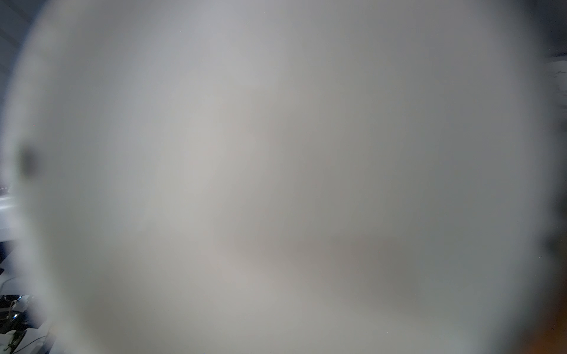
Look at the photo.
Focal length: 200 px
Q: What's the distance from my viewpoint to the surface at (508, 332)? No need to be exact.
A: About 5 centimeters.
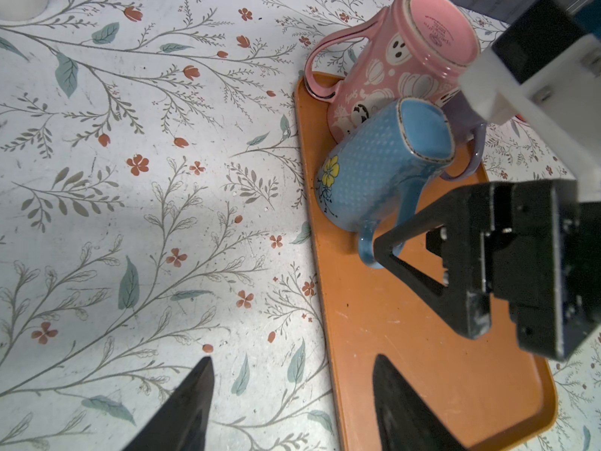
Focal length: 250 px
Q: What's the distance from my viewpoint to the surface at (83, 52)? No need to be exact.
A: About 21 centimeters.
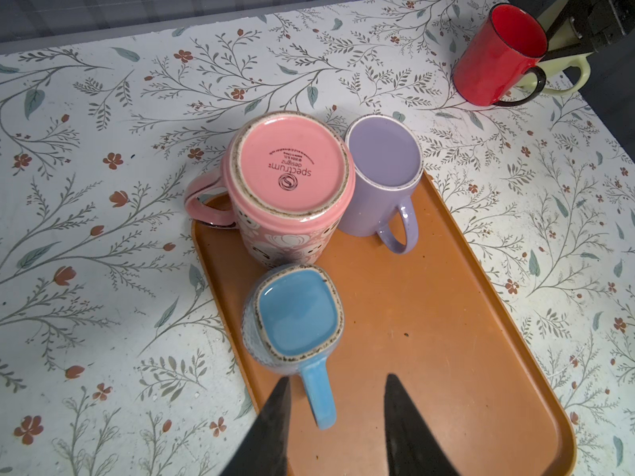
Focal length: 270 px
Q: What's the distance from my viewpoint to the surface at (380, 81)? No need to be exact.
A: About 37 centimeters.
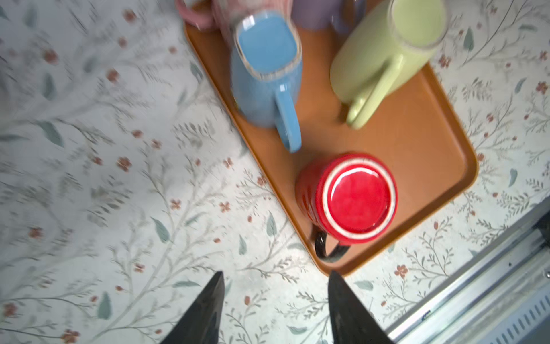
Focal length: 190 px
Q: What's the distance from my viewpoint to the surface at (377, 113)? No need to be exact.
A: About 27 centimeters.
